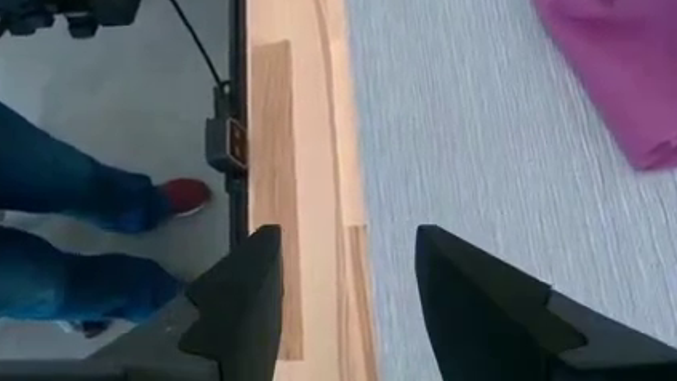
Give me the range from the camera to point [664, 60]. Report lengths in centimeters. 48.2
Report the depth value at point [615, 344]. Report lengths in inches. 2.5
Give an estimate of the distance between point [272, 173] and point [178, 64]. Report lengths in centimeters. 125.4
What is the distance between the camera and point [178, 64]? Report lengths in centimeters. 163.7
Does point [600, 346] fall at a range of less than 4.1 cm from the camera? no
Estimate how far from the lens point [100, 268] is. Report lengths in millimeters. 1073
